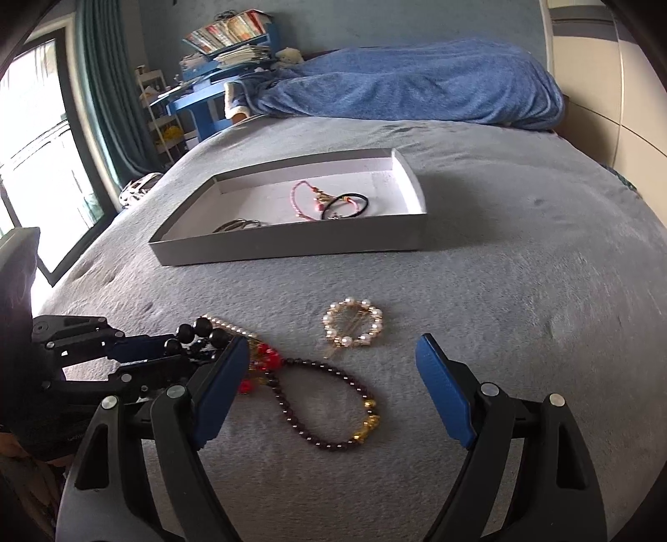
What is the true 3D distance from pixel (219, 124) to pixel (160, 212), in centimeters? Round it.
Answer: about 171 cm
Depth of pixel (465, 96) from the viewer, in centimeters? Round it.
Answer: about 65 cm
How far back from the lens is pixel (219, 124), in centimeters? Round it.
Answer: about 162 cm
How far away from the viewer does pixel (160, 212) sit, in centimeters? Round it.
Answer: about 39 cm
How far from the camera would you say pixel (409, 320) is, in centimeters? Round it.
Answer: about 17 cm
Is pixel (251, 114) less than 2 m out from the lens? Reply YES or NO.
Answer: YES
